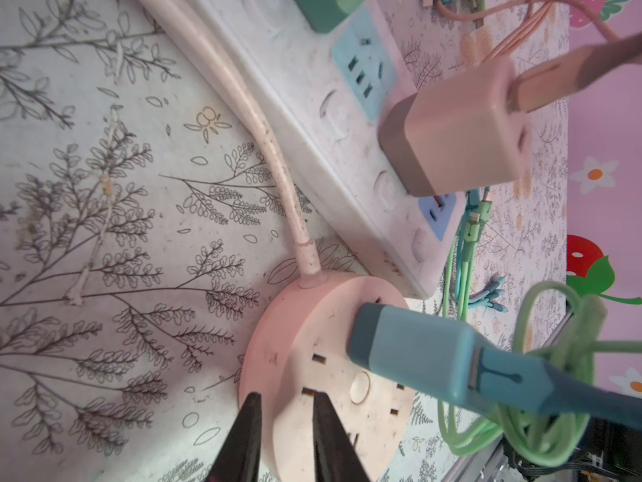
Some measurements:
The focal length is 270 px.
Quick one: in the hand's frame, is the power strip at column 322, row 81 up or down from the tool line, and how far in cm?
9.6 cm up.

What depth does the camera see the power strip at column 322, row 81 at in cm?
Around 10.5 cm.

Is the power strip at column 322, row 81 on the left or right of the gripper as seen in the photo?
Right.

